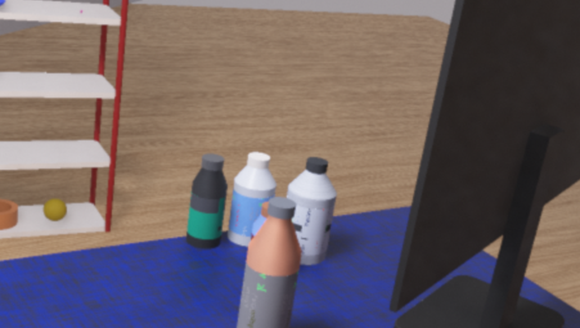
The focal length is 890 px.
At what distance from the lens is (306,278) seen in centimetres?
120.7

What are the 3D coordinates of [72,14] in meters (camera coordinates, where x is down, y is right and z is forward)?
(-0.396, -0.577, 2.458)

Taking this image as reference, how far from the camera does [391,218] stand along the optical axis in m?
1.449

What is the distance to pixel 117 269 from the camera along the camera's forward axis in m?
1.159

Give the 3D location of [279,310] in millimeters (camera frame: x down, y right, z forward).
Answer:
(162, -11, 983)

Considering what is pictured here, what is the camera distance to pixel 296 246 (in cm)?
97.2

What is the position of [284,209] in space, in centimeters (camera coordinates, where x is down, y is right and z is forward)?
(4.8, -0.5, 95.3)

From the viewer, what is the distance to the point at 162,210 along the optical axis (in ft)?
9.567

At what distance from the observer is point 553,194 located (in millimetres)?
1223

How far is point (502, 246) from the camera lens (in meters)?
1.077

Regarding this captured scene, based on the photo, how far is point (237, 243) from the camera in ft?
4.190

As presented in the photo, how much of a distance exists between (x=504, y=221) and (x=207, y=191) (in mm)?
403

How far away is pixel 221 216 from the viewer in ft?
4.084

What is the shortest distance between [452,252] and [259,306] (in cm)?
22.0
